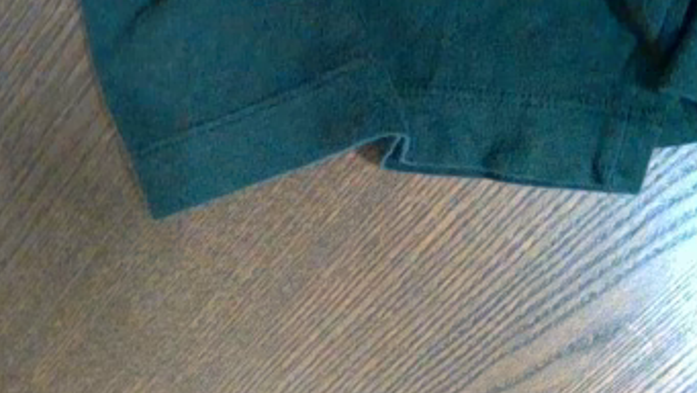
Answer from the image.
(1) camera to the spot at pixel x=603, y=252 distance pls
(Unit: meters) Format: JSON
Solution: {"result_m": 0.215}
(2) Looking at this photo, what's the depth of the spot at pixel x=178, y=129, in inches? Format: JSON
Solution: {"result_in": 8.5}
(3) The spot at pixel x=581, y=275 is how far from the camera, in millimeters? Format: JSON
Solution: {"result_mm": 217}
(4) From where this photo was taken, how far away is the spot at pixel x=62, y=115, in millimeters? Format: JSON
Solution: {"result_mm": 220}
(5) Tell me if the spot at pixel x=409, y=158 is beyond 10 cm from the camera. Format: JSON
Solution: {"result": true}
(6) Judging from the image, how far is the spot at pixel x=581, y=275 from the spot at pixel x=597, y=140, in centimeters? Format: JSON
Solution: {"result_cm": 4.4}
